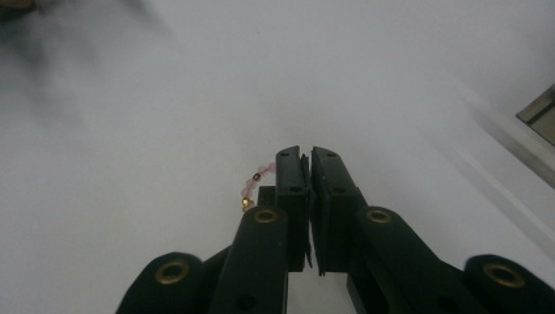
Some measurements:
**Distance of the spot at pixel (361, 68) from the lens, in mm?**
214 mm

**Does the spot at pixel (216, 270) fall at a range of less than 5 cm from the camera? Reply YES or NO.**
NO

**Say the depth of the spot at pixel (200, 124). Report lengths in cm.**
18.7 cm

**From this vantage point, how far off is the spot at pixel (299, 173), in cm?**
8.7 cm

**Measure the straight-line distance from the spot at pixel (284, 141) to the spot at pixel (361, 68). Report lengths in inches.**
3.5 in

